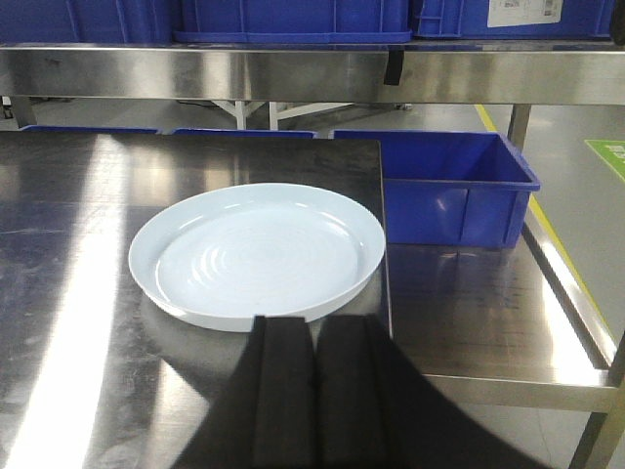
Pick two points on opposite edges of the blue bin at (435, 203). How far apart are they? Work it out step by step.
Physical size ≈ 25.9 cm
Edges: (434, 243), (437, 132)
Size in pixels = √((437 − 434)² + (243 − 132)²) = 111 px
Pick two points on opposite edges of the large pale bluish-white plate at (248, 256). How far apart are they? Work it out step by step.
Physical size ≈ 17.7 cm
Edges: (133, 275), (384, 235)
Size in pixels = √((384 − 133)² + (275 − 235)²) = 254 px
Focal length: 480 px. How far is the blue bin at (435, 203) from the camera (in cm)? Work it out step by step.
Distance from the camera = focal length × physical size / size in pixels = 480 × 25.9 / 111 = 112.0 cm
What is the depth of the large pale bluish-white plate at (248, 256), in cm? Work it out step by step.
Distance from the camera = focal length × physical size / size in pixels = 480 × 17.7 / 254 = 33.4 cm
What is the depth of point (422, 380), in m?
0.089
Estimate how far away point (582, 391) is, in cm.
71.5
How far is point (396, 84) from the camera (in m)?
0.551
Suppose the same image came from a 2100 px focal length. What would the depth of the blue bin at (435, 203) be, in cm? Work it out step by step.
Distance from the camera = focal length × physical size / size in pixels = 2100 × 25.9 / 111 = 490.0 cm
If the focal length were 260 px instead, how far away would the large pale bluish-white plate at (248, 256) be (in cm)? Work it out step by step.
Distance from the camera = focal length × physical size / size in pixels = 260 × 17.7 / 254 = 18.1 cm
